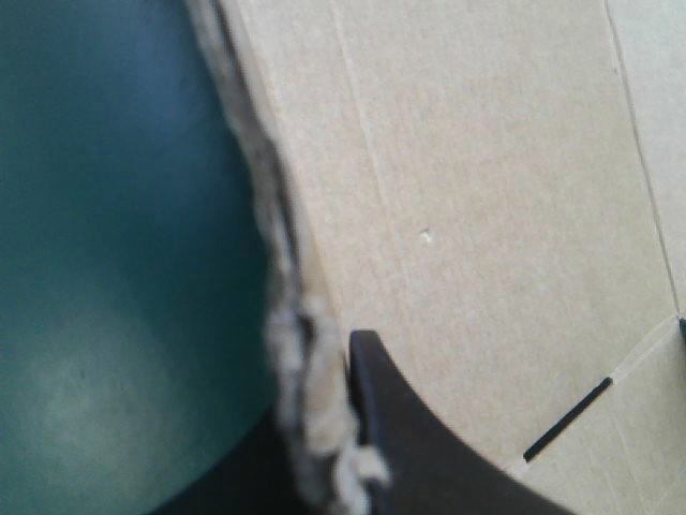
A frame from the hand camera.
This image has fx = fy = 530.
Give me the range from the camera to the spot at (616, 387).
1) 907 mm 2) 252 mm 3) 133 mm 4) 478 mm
2
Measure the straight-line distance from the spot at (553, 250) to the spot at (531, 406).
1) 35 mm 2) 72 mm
2
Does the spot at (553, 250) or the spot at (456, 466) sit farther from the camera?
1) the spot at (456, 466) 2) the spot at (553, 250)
2
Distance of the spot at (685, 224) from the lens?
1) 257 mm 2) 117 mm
1
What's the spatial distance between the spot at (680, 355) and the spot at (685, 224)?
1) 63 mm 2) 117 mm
1
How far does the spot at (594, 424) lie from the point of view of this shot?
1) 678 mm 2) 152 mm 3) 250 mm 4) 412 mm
3
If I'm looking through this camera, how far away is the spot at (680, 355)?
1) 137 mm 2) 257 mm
2
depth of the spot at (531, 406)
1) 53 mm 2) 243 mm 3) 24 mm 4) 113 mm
2
